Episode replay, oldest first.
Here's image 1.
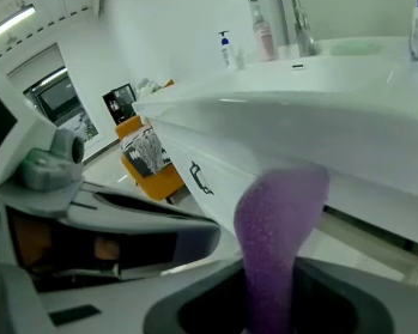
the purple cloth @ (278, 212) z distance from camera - 3.5 inches
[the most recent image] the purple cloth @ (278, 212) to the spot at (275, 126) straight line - 2.7 inches
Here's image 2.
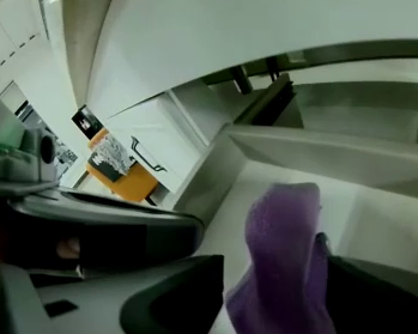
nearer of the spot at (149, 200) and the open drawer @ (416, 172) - The open drawer @ (416, 172)
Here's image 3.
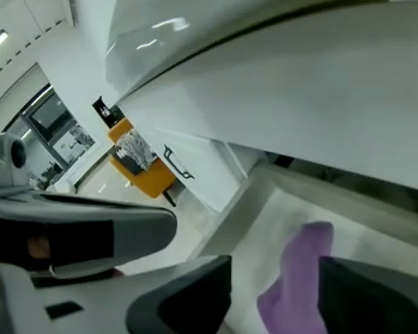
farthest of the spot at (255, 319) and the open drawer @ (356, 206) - The spot at (255, 319)
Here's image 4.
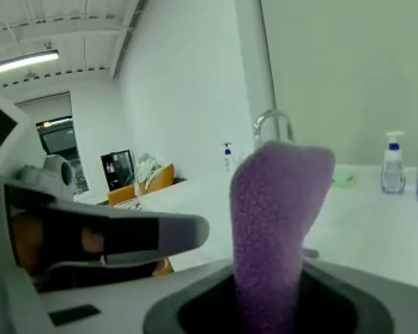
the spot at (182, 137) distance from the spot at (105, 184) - 129.2 inches
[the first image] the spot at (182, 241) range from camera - 4.4 inches
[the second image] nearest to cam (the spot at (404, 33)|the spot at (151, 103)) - The spot at (404, 33)
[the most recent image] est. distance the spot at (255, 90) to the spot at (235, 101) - 4.5 inches
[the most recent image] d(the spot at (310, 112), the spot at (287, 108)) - 5.4 inches
